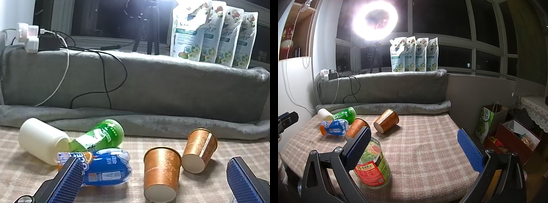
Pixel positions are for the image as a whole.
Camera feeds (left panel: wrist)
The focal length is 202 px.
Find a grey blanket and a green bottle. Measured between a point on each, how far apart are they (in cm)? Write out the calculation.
Grey blanket: at (133, 83), depth ~ 52.1 cm
Green bottle: at (98, 137), depth ~ 38.5 cm
Offset in the image plane ~ 13.2 cm
Depth offset = 52.1 - 38.5 = 13.6 cm
Total distance = sqrt(offset in the image plane**2 + depth offset**2) = sqrt(13.2**2 + 13.6**2) = 19.0 cm
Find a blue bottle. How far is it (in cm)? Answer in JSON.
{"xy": [104, 170], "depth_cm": 30.2}
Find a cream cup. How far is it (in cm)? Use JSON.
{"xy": [43, 142], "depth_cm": 32.7}
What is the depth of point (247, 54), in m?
0.662
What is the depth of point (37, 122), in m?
0.359
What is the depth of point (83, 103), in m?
0.518
